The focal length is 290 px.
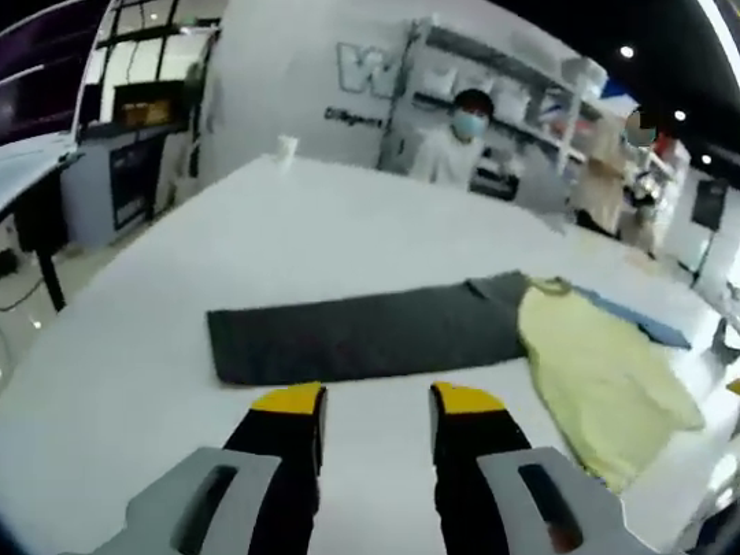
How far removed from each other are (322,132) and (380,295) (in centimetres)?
248.5

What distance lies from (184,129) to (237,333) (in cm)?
244.4

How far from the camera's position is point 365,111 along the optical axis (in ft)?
7.699

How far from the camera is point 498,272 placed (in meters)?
0.468

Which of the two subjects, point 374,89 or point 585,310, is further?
point 374,89

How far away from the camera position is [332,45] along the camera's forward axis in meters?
1.946

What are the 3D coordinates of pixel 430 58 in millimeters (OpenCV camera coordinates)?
(565, -2004, 2093)

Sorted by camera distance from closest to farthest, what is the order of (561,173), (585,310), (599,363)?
(599,363) < (585,310) < (561,173)

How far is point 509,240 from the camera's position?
647 mm

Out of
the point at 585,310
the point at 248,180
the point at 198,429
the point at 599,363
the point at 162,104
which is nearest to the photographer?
the point at 198,429

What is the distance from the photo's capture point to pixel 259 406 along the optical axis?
0.089 meters

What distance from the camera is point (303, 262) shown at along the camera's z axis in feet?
1.192

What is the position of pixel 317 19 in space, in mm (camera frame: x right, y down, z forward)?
(-466, -2212, 1763)

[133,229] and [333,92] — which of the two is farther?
[333,92]

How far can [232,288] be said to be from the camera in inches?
11.26

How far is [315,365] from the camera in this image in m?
0.230

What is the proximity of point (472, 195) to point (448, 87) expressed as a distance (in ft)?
4.503

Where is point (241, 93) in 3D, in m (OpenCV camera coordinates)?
(-1.119, -1.566, 1.984)

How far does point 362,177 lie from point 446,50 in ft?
7.462

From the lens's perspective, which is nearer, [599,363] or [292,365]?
[292,365]

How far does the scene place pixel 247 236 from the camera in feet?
1.287

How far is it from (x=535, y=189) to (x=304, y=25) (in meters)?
2.483

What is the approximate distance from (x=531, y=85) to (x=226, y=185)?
319.1 cm
